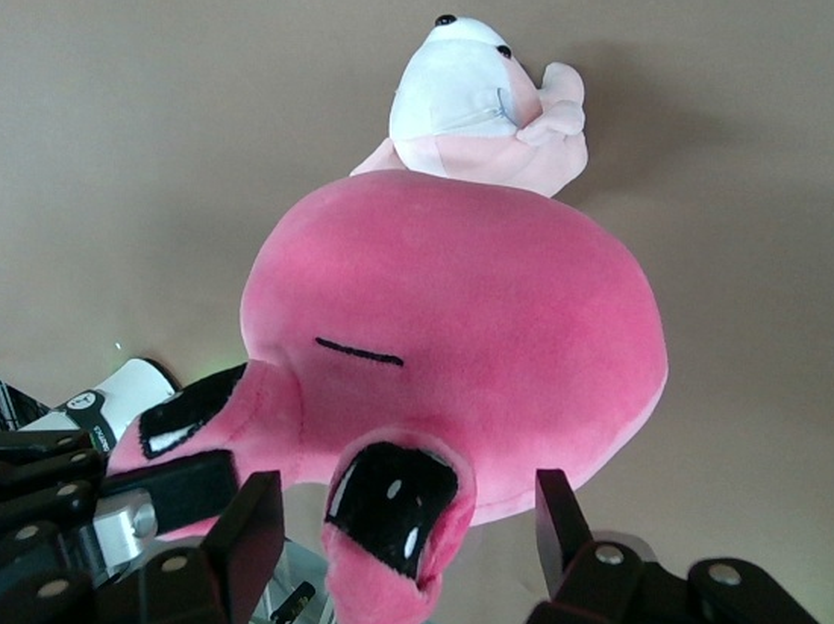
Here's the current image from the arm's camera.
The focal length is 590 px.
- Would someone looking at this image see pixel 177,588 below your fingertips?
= yes
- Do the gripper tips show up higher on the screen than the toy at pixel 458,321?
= no
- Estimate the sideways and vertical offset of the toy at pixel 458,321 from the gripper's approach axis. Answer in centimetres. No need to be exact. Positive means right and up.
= 2, 4
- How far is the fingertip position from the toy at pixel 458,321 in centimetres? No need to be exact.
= 7
